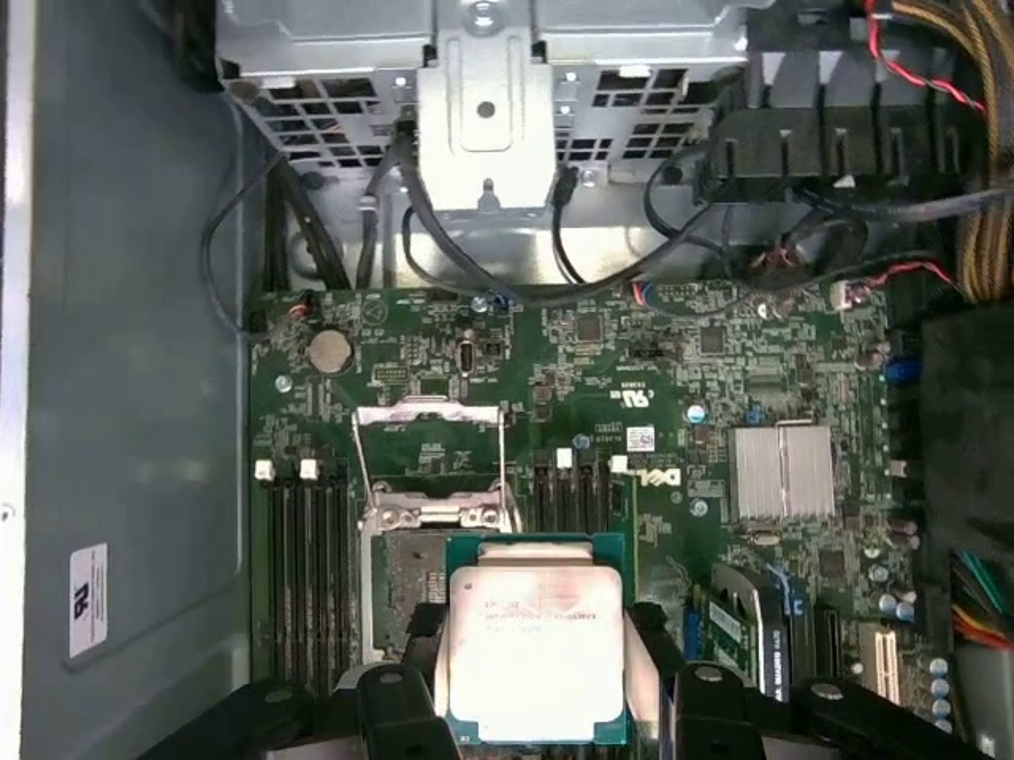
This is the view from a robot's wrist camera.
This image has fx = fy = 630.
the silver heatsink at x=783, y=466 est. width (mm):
45
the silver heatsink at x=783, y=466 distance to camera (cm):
29
